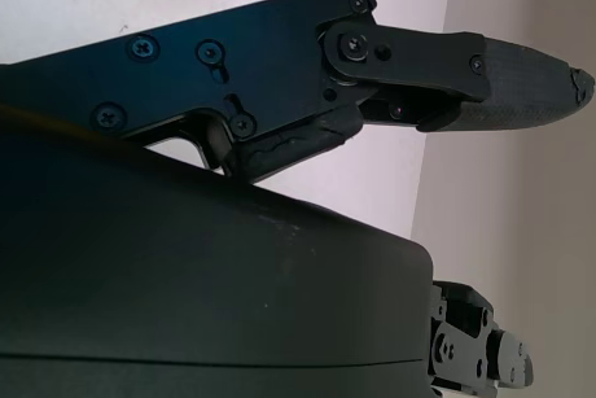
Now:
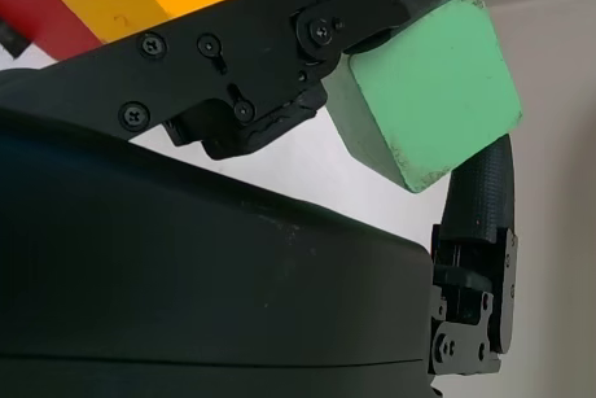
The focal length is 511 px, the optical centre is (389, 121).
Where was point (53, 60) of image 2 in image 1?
out of view
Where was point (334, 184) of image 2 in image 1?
hidden
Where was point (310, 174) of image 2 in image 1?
hidden
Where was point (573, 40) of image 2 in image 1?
out of view
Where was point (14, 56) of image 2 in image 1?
out of view
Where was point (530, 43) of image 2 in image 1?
out of view
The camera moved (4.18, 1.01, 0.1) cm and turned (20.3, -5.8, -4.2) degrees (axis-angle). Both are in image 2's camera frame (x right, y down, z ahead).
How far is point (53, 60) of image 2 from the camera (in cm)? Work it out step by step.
In image 1: out of view, so can't triangulate
Depth ≈ 25.7 cm
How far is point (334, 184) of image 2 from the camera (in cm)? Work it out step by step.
In image 1: hidden, so can't triangulate
Depth ≈ 47.7 cm
